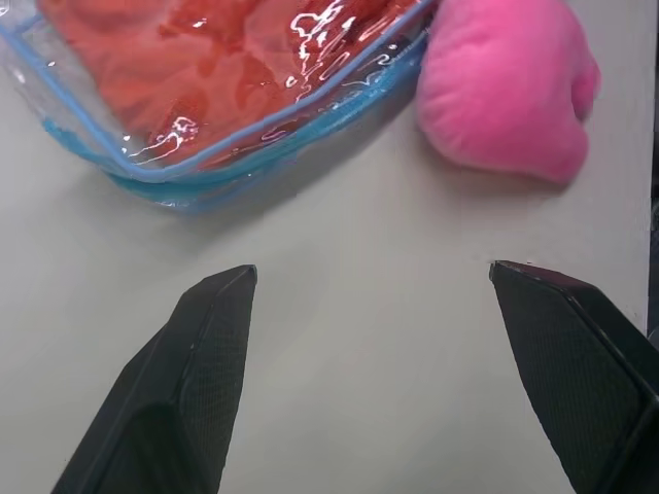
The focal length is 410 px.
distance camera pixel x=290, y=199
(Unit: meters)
~0.213 m.

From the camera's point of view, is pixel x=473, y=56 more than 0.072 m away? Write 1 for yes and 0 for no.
1

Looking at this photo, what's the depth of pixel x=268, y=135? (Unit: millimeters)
~183 mm.

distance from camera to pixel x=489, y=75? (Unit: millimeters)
~174 mm.

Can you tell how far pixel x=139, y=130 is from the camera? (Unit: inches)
~6.9 in.

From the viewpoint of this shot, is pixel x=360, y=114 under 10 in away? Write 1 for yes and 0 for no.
1

